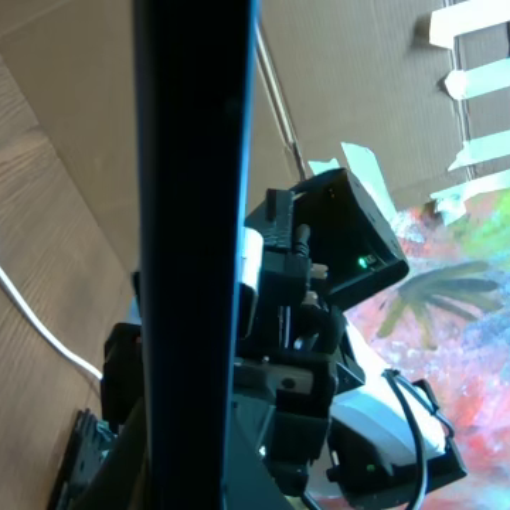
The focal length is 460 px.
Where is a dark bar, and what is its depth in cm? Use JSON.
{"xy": [193, 34], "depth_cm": 4.2}
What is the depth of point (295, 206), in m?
0.239
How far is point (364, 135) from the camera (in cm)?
87.4
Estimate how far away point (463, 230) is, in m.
0.967
